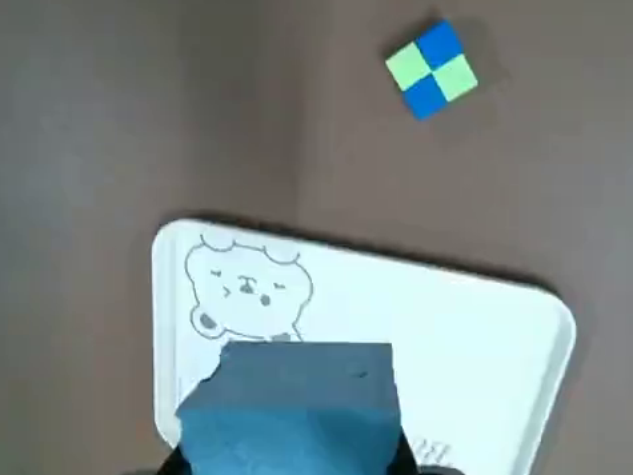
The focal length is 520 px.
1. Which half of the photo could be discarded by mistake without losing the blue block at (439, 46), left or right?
left
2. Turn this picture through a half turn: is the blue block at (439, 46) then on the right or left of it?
left
